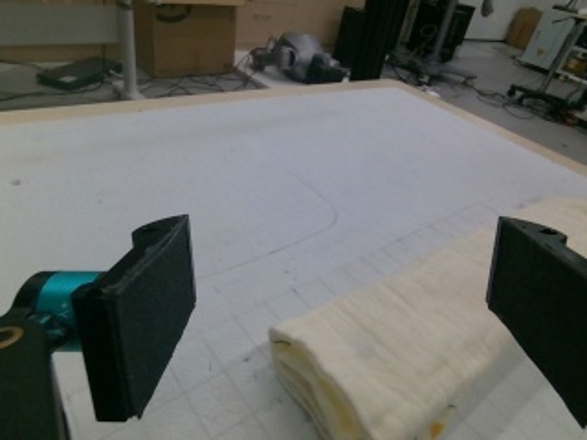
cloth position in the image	column 400, row 338
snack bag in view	No
